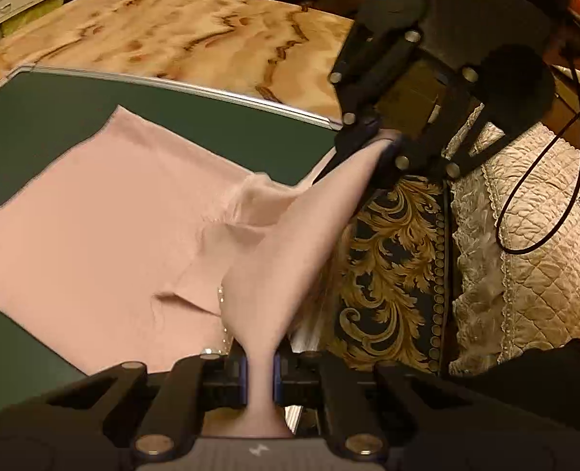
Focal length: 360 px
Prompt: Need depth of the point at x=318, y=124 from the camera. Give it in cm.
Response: Around 42.4 cm.

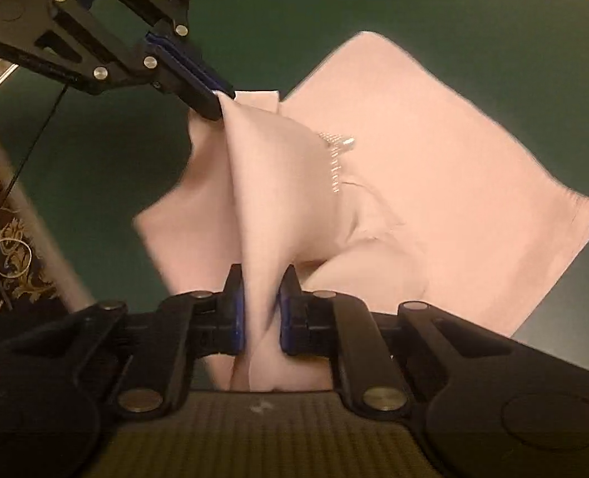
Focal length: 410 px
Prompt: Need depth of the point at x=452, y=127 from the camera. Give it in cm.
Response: Around 27.5 cm.

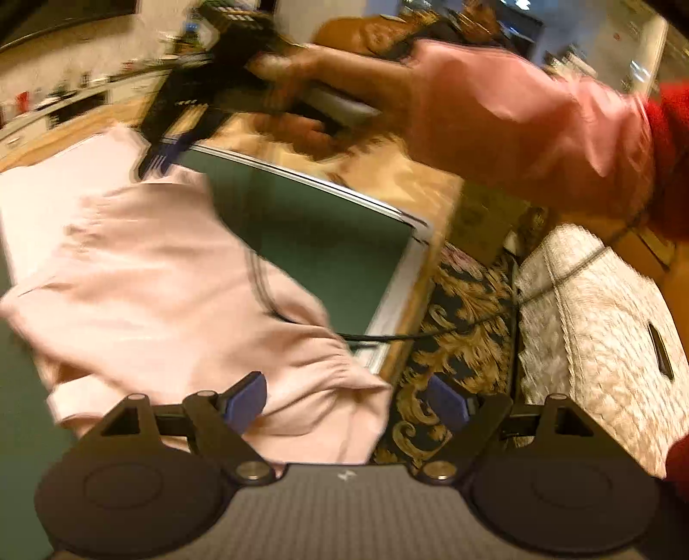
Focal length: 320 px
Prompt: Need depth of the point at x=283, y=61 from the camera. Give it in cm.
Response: Around 17.3 cm.

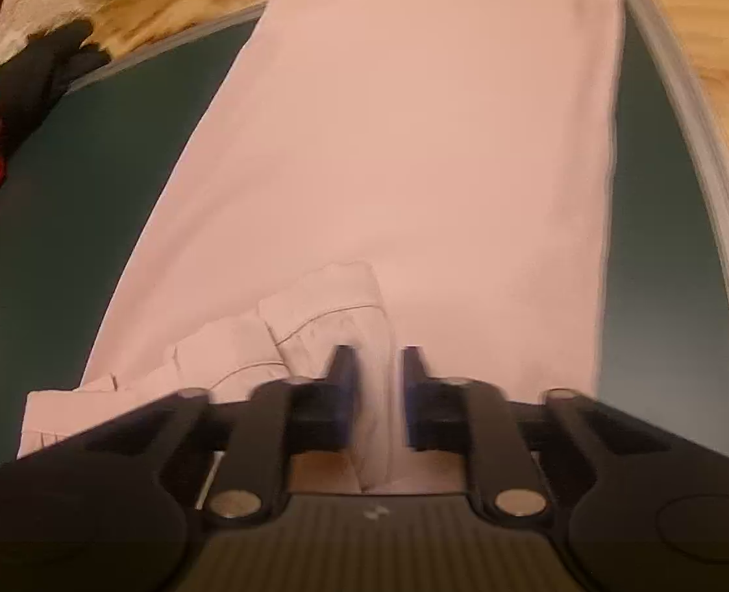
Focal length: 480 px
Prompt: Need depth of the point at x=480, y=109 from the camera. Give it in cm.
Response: Around 19.7 cm.

